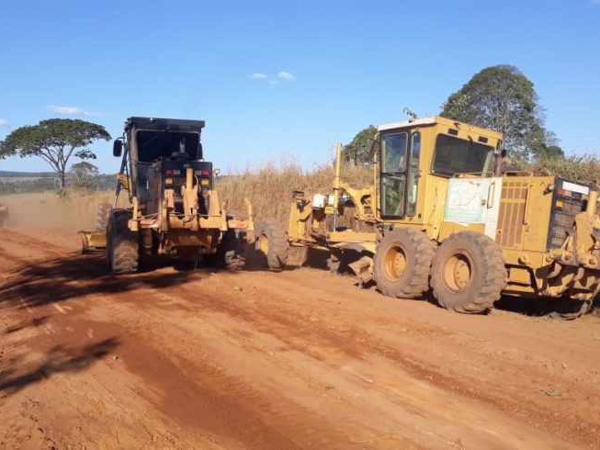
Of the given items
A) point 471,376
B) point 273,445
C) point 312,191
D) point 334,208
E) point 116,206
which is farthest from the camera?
point 312,191

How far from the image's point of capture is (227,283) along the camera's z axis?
9.85 meters

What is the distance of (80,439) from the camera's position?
3.82 meters

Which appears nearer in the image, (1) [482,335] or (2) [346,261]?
(1) [482,335]

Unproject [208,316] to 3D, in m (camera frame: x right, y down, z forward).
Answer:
(-1.18, 1.17, 7.35)

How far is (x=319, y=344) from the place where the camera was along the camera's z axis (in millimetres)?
6097

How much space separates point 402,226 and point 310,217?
2.63 metres

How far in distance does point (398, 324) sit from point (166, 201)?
16.6ft

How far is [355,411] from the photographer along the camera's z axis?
14.3ft

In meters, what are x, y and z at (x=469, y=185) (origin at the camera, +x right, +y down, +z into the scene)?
(2.67, -0.61, 9.11)

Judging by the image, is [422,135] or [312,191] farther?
[312,191]

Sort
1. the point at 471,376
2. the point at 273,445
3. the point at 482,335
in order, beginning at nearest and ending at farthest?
the point at 273,445 → the point at 471,376 → the point at 482,335

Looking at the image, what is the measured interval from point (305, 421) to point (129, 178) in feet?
30.0

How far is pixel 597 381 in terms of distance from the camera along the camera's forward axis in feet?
17.3

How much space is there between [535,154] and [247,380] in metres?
12.5

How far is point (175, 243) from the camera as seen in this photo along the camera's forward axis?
1062 cm

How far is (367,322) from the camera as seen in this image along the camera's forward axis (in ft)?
23.6

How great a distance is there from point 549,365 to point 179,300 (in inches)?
197

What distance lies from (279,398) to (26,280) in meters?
7.18

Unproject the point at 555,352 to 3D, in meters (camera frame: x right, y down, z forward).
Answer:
(2.73, 1.36, 6.23)

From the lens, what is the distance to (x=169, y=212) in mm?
10122

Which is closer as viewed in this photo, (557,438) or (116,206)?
(557,438)

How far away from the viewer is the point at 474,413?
4.41m
